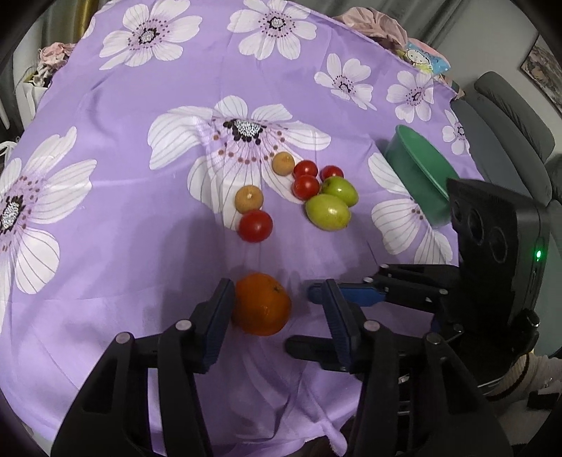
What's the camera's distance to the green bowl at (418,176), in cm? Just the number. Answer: 25.9
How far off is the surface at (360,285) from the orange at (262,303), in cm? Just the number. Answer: 7.7
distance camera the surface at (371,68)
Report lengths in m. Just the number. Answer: 0.528
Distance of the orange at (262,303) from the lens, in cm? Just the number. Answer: 12.3
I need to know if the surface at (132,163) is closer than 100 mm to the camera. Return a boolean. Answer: False
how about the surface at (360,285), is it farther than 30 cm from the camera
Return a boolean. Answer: False
